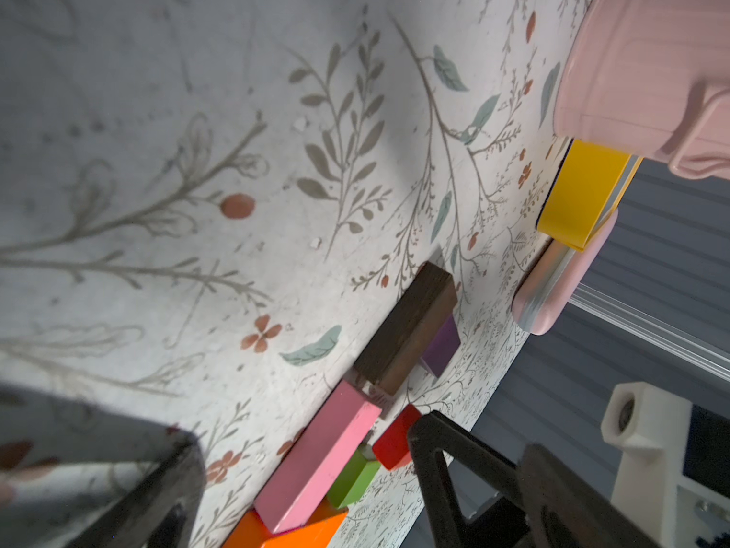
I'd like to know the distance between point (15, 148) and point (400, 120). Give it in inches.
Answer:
Around 3.4 inches.
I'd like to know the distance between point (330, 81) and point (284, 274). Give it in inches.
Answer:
Around 1.9 inches.
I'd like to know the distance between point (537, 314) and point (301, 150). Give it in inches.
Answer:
Around 13.8 inches.
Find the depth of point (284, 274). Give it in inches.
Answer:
Point (284, 274) sits about 3.6 inches away.
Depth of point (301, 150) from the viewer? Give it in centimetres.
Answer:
It's roughly 7.8 centimetres from the lens.
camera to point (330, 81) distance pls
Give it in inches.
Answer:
It's about 3.0 inches away.
